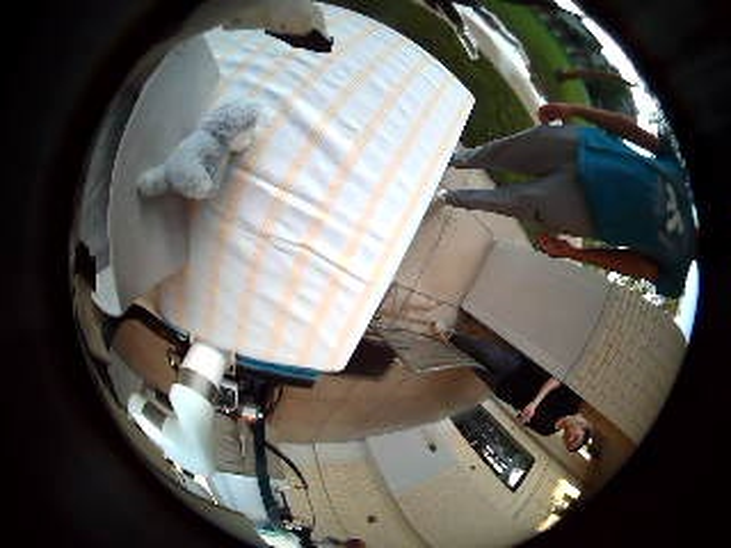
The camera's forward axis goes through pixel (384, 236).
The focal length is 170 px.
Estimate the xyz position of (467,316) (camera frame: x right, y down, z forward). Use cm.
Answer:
(96.2, 72.5, 173.7)

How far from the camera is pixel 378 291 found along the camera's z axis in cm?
31.8

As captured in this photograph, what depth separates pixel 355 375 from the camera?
2.448 ft

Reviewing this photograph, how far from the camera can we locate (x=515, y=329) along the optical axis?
107.5cm

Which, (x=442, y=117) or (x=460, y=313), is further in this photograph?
(x=460, y=313)

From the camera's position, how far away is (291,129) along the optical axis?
0.635 ft

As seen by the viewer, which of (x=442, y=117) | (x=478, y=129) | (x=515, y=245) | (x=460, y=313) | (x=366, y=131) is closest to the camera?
(x=366, y=131)

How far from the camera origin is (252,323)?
24.0 cm

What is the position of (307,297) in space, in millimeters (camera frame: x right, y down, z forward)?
(-123, 77, 268)

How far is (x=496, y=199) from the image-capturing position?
64.4cm

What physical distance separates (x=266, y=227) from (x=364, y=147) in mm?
190

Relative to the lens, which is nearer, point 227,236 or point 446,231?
point 227,236

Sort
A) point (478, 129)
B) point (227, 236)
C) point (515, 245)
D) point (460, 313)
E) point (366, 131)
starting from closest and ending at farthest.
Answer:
point (227, 236) < point (366, 131) < point (478, 129) < point (515, 245) < point (460, 313)

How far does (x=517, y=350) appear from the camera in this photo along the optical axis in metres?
1.036

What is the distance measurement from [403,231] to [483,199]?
25.73 inches

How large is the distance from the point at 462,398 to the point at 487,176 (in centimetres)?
420.6

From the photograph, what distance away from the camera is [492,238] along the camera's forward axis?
156.0 centimetres

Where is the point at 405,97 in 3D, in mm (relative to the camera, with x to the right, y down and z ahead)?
(43, -275, 237)

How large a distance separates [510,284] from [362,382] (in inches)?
65.97

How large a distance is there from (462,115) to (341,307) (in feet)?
1.535

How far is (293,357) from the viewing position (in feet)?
0.938

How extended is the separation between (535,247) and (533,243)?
8.8 cm

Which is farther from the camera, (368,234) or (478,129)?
(478,129)
